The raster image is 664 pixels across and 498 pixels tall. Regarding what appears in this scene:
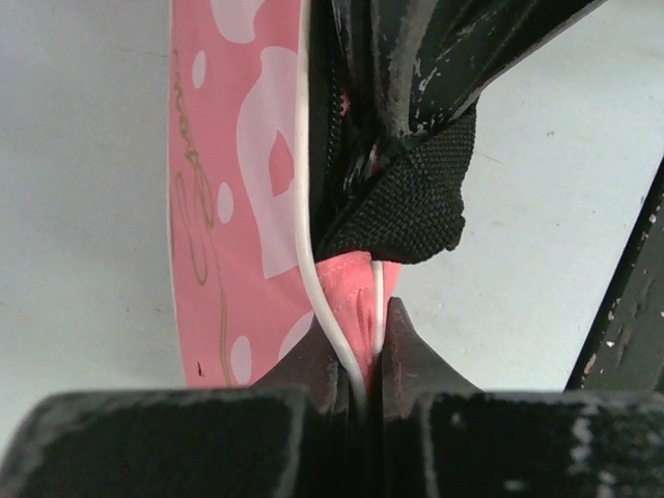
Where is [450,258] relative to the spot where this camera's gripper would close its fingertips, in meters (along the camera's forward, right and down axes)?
(0.133, 0.064, -0.012)

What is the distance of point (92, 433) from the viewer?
0.111 ft

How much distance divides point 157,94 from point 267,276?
200mm

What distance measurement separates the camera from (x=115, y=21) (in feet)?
1.014

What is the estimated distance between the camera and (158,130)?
308mm

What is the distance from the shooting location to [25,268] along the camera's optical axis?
32.6cm

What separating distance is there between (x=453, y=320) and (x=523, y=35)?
0.720ft

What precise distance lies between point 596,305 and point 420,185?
0.780 ft

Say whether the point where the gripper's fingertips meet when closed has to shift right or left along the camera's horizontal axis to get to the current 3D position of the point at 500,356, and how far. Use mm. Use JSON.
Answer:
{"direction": "right", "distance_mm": 97}

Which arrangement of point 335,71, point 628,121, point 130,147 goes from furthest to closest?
point 130,147 → point 628,121 → point 335,71

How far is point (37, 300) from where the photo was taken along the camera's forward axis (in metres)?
0.325

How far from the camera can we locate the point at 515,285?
0.276m

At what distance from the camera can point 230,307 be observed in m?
0.193

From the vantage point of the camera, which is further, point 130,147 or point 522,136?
point 130,147

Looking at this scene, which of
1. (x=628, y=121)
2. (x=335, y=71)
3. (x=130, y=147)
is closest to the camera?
(x=335, y=71)

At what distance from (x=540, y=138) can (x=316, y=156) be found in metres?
0.229

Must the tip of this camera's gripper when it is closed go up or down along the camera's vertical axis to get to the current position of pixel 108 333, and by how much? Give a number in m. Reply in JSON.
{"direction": "down", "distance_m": 0.039}

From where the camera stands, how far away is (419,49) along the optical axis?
3.02 inches

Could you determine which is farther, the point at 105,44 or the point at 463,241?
the point at 105,44

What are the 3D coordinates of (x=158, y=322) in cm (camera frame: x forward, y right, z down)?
(31.3, -11.6, 4.9)

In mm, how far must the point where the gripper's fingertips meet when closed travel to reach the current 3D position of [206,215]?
96

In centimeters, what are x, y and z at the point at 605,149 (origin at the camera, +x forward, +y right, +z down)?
(26.5, 17.3, -6.3)

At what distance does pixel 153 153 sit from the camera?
30.9 centimetres

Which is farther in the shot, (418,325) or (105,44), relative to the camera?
(105,44)

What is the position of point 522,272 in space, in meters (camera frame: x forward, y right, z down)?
(0.275, 0.123, 0.015)

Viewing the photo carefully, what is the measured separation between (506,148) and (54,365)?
1.108 ft

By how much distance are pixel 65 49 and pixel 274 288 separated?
0.859ft
